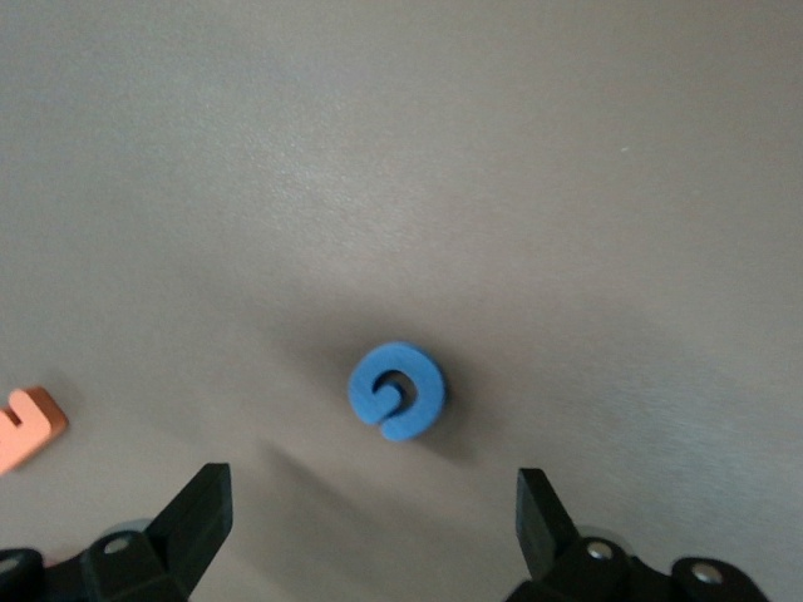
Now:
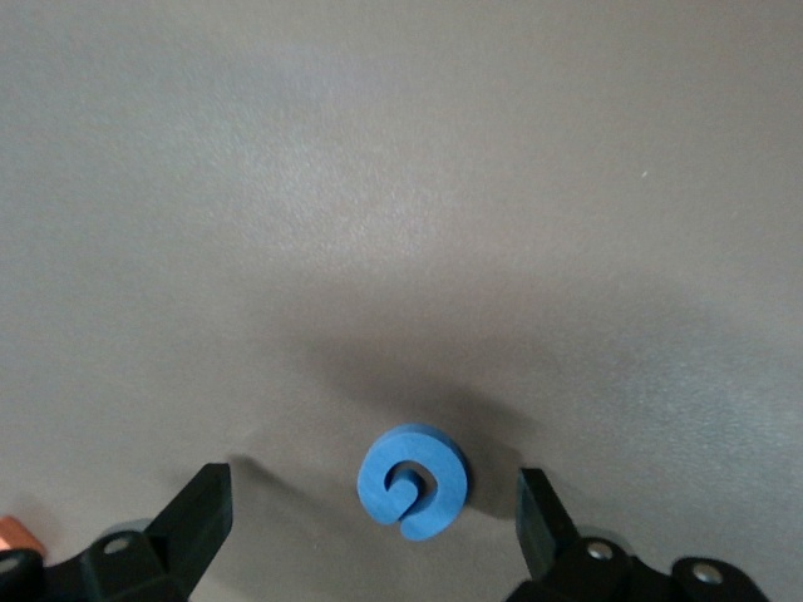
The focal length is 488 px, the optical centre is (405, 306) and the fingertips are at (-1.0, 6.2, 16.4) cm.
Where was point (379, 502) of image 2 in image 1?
[366, 403]
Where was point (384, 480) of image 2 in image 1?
[372, 385]
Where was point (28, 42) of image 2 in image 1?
out of view
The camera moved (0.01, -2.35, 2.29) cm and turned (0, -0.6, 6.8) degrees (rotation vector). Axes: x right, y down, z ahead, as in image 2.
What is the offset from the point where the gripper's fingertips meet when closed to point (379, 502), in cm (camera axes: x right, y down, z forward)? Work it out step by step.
In image 1: (366, 403)
Lens distortion: small
Without the rotation = (366, 403) rotated by (0, 0.6, -6.8) degrees = (383, 407)
Parallax in y = 407 - 502 = -95 px
Pixels from centre = 407 - 306 = 101 px
Depth = (focal length × move down - pixels from centre × move ahead) / parallax = (488 × (-2.35) - 101 × 2.29) / (-95) = (-1146.8 - 231.29) / (-95) = -1378.09 / (-95) = 14.5 cm
Right of the camera = (x - centre x) × depth / focal length = (379 - 405) × 14.5 / 488 = -0.8 cm
Down from the camera = (y - centre y) × depth / focal length = (502 - 306) × 14.5 / 488 = 5.8 cm
Offset = (right, down, depth) - fingertips = (-0.8, 5.8, 14.5) - (-1.0, 6.2, 16.4) = (0.2, -0.4, -1.9) cm
Between the fingers? yes
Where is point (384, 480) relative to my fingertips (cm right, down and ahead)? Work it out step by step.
In image 1: (372, 385)
Lens distortion: small
Without the rotation = (372, 385) rotated by (0, 0.6, -6.8) degrees = (387, 388)
Parallax in y = 388 - 480 = -92 px
Pixels from centre = 388 - 306 = 82 px
Depth = (focal length × move down - pixels from centre × move ahead) / parallax = (488 × (-2.35) - 82 × 2.29) / (-92) = (-1146.8 - 187.78) / (-92) = -1334.58 / (-92) = 14.5 cm
Right of the camera = (x - centre x) × depth / focal length = (384 - 405) × 14.5 / 488 = -0.6 cm
Down from the camera = (y - centre y) × depth / focal length = (480 - 306) × 14.5 / 488 = 5.2 cm
Offset = (right, down, depth) - fingertips = (-0.6, 5.2, 14.5) - (-1.0, 6.2, 16.4) = (0.4, -1.0, -1.9) cm
Between the fingers? maybe
